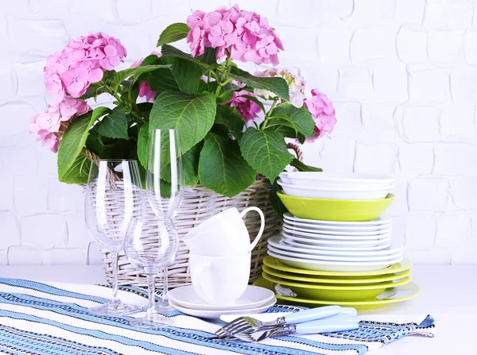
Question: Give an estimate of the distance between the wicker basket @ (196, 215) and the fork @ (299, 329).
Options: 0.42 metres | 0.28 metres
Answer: 0.28 metres

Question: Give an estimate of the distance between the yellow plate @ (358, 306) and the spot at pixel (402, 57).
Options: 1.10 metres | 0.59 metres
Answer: 0.59 metres

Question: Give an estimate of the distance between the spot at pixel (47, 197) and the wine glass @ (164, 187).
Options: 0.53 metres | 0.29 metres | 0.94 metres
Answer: 0.53 metres

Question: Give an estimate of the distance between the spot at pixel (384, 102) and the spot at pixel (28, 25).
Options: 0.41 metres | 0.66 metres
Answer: 0.66 metres

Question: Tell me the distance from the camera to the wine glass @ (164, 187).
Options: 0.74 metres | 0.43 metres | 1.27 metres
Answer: 1.27 metres

